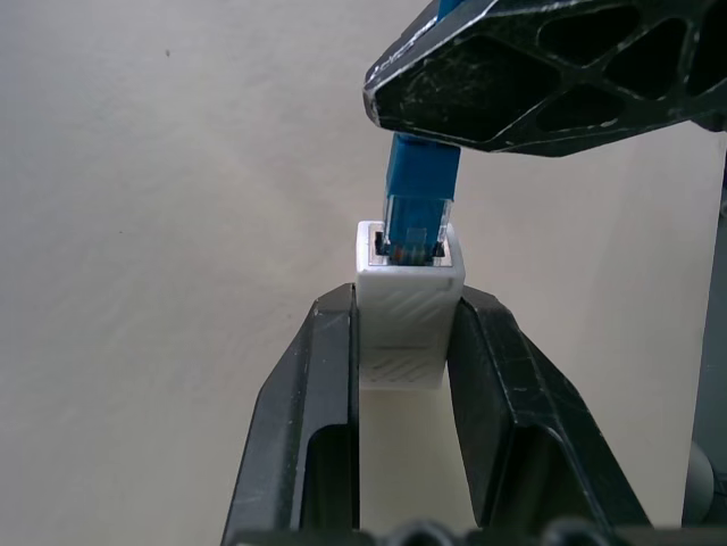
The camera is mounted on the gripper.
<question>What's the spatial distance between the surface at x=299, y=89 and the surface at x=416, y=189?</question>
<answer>7.7 centimeters</answer>
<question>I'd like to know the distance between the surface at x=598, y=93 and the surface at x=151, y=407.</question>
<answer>9.7 centimeters</answer>
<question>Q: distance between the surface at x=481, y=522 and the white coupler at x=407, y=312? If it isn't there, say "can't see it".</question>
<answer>3.8 centimeters</answer>
